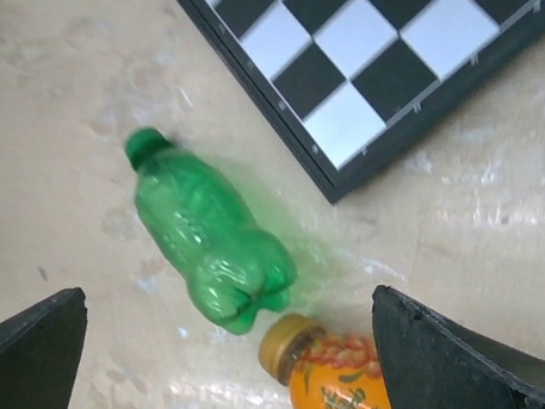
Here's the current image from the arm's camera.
If the chessboard at x=359, y=31 were picked up and set down at the green bottle at x=233, y=261, it would have traveled across the image to the left.
To reach the green bottle at x=233, y=261, the orange bottle at x=320, y=363 would have to move horizontally in the image, toward the left.
The orange bottle at x=320, y=363 is the target; the vertical direction the chessboard at x=359, y=31 needs to travel in the image is down.
The green bottle at x=233, y=261 is the target; the vertical direction the orange bottle at x=320, y=363 needs to travel in the image is up.
